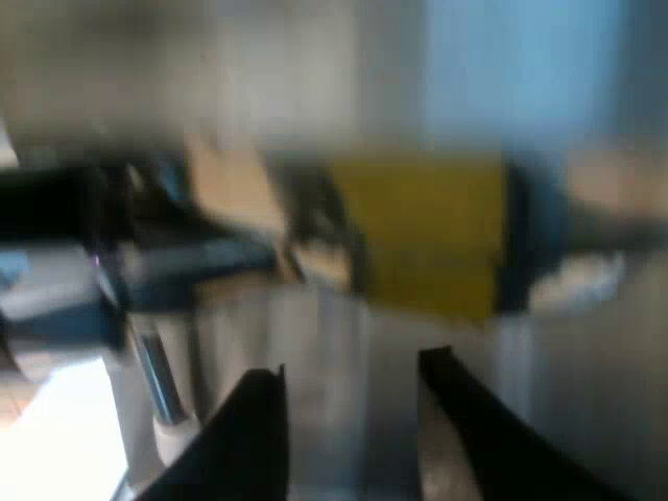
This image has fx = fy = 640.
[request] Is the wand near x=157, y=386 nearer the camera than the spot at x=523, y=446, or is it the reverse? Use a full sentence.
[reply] Of the wand near x=157, y=386 and the spot at x=523, y=446, nearest the camera position is the spot at x=523, y=446.
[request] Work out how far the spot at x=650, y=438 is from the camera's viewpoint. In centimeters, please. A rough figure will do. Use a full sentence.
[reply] The spot at x=650, y=438 sits 19 cm from the camera.
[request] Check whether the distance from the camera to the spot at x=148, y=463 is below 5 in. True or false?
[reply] false
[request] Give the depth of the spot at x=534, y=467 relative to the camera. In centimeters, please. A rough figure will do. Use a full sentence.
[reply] Along the camera's viewing axis, the spot at x=534, y=467 is 7 cm out.
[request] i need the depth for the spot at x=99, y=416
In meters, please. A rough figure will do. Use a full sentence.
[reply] From where the picture was taken, the spot at x=99, y=416 is about 0.25 m away.
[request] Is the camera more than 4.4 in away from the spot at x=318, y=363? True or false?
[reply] true
